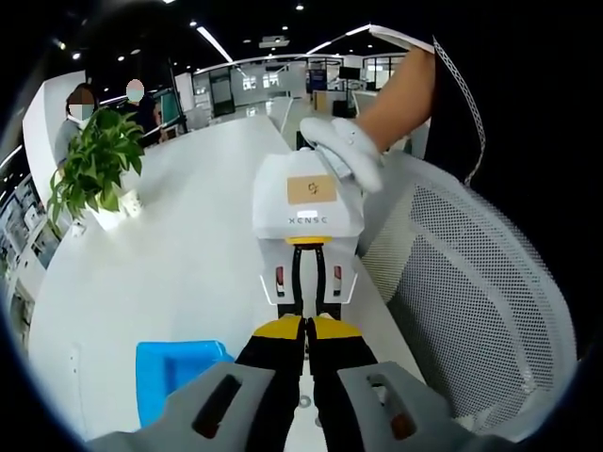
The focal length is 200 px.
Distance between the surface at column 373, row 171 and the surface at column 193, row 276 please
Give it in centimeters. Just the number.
30.1
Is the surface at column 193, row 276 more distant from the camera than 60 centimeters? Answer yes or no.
No.
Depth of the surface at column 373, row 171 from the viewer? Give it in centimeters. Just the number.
10.3
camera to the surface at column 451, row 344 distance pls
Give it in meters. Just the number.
0.159
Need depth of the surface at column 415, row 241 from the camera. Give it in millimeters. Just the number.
247
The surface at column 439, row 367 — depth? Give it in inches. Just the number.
6.3
